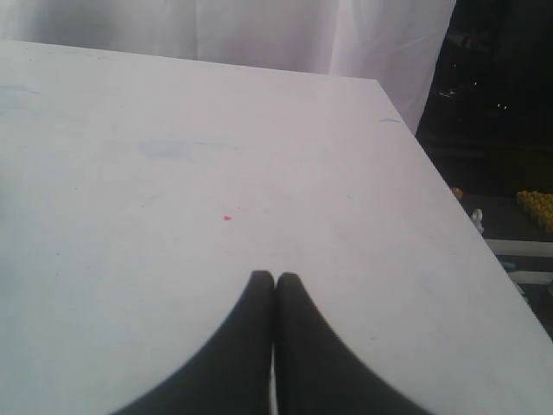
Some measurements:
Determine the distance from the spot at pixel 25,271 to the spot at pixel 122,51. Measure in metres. 0.489
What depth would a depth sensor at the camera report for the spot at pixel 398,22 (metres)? 0.675
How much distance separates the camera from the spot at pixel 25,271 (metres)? 0.317
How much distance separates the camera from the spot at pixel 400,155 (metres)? 0.510
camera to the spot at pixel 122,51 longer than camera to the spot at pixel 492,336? yes
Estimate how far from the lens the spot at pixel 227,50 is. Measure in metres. 0.710
